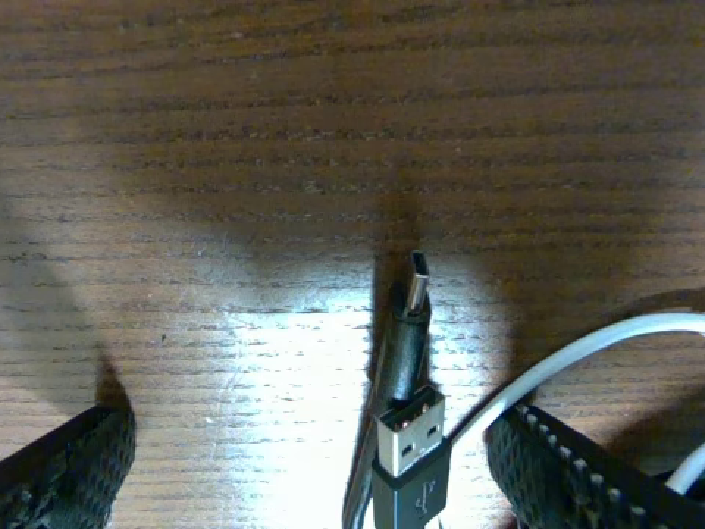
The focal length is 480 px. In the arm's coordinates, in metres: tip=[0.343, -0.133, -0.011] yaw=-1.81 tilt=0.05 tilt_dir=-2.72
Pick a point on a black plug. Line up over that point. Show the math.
Black plug: at (409, 441)
Going straight down, the gripper lands at: (309, 428)
Gap right in the picture: about 0.017 m
Gap up in the picture: about 0.007 m (measured parallel to the ground, though from here the point appears below the landing spot)
Picture right, in the arm's axes = (cos(yaw), sin(yaw)) = (cos(-1.81), sin(-1.81)) = (-0.237, -0.972)
Picture up, in the arm's axes = (-sin(yaw), cos(yaw)) = (0.972, -0.237)
Move = gap right * picture right + gap up * picture up = 0.017 * (-0.237, -0.972) + 0.007 * (0.972, -0.237) = (0.003, -0.018) m
Goal = tip + move = (0.343, -0.133) + (0.003, -0.018) = (0.346, -0.151) m
Length of the move = sqrt(0.003^2 + (-0.018)^2) = 0.018 m
Lined up before the move (within 0.02 m)? 0.018 < 0.02, so yes
